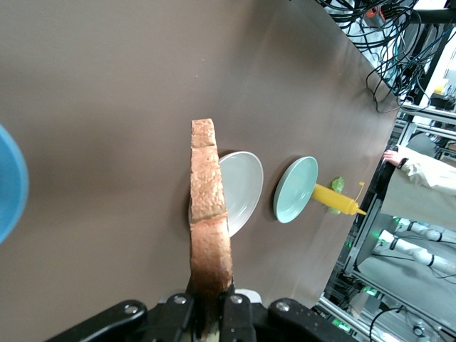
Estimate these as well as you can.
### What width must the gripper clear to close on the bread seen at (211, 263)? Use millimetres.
About 17 mm.

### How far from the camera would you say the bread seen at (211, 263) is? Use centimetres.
About 12.3 cm.

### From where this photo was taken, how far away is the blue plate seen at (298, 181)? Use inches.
About 30.9 in.

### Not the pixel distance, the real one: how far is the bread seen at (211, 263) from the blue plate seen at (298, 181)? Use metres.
About 0.691 m.

